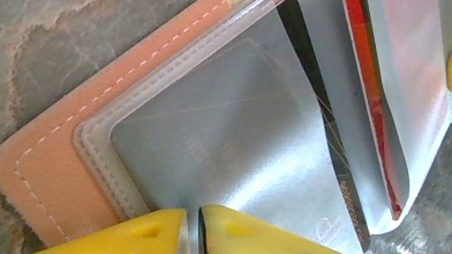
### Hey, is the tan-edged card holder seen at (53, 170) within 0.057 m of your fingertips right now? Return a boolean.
true

